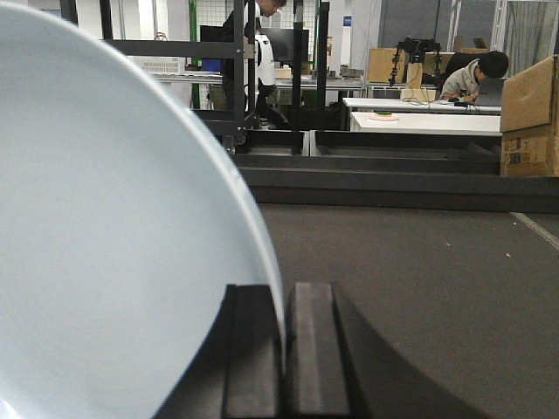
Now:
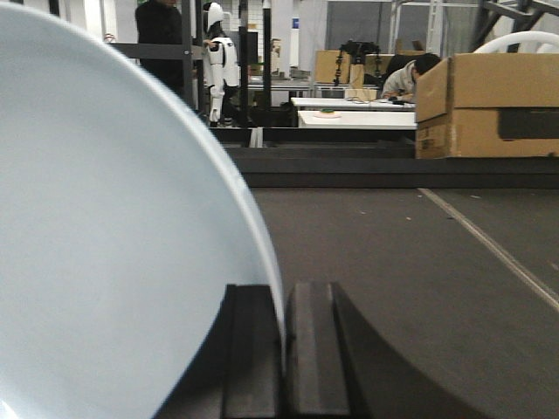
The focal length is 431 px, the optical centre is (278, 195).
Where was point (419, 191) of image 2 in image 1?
[514, 217]
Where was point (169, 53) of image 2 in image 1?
[219, 51]
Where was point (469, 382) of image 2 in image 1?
out of view
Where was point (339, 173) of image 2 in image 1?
[412, 191]
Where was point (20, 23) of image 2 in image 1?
moved
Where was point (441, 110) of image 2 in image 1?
[542, 119]
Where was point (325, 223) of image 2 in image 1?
[401, 255]
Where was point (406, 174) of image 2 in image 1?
[495, 194]
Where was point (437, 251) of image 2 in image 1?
[555, 306]
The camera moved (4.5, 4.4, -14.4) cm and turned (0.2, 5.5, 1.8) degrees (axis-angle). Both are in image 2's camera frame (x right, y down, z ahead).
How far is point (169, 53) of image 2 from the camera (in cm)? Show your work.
In image 1: (219, 51)
Lens distortion: small
Corrected for the turn = (219, 51) rotated by (-0.2, -5.5, -1.8) degrees = (172, 53)
Disparity in x = 172 - 169 = 3 px, too small to triangulate
Depth: about 176.1 cm
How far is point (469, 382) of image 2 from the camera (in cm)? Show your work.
In image 1: out of view, so can't triangulate
Depth: about 47.2 cm
